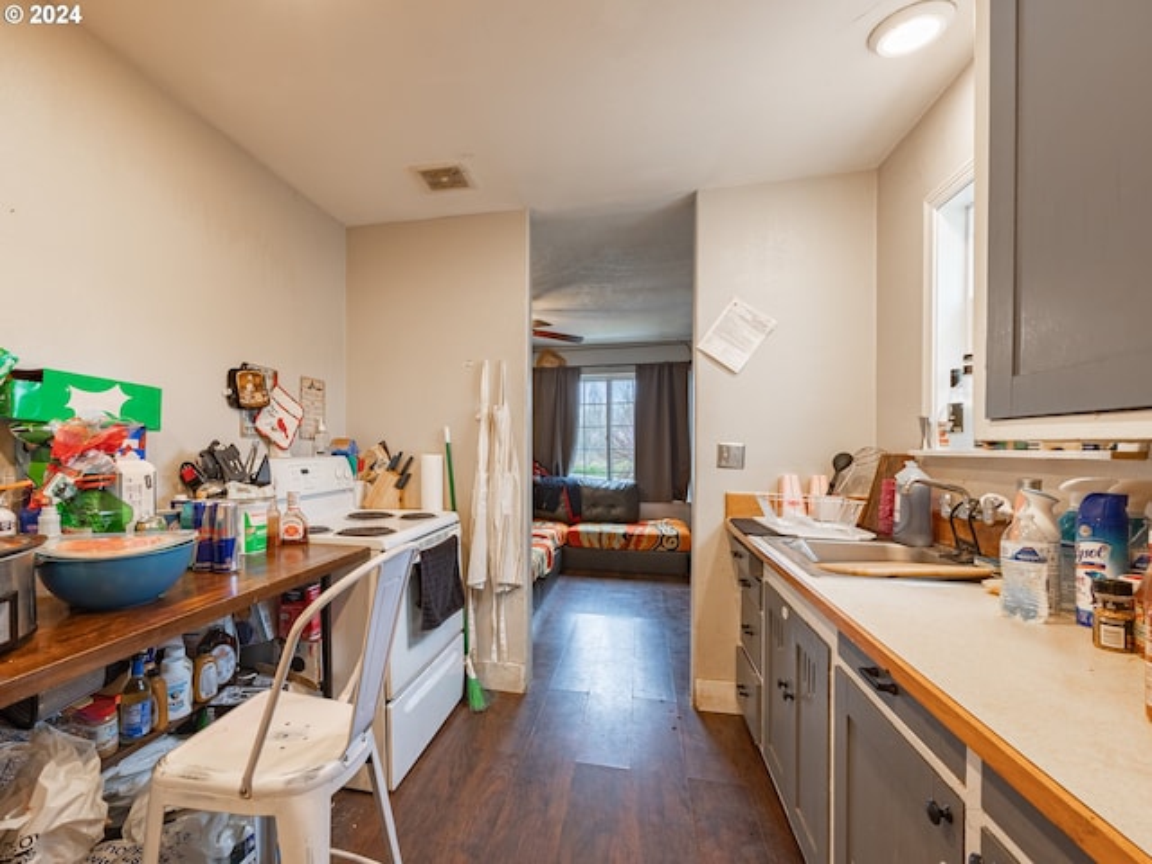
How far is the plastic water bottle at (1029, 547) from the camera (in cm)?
97.6
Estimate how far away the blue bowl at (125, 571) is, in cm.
96.9
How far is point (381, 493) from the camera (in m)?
2.426
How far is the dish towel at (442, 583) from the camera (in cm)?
193.7
